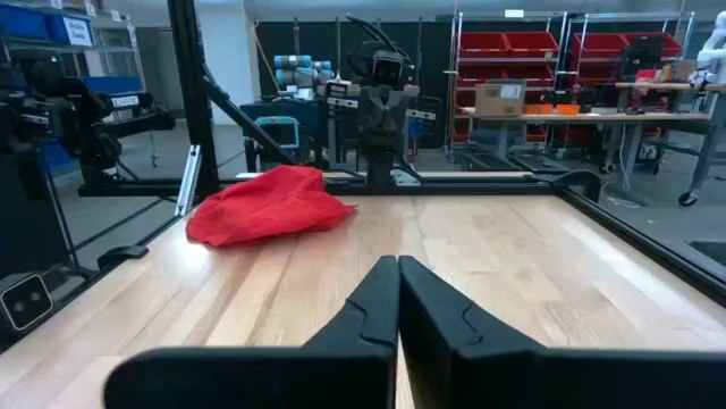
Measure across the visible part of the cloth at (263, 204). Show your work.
Physical size ≈ 22.1 cm
Endpoints: (194, 215), (327, 194)
Apparent size = √((327 - 194)² + (215 - 194)²) = 135 px
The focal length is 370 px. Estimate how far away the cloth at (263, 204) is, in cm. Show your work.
Distance from the camera = focal length × physical size / apparent size = 370 × 22.1 / 135 = 60.6 cm
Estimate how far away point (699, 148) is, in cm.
304.7
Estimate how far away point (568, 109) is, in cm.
279.4
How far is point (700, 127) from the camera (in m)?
2.699
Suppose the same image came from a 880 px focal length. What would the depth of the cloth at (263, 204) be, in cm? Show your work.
Distance from the camera = focal length × physical size / apparent size = 880 × 22.1 / 135 = 144.1 cm
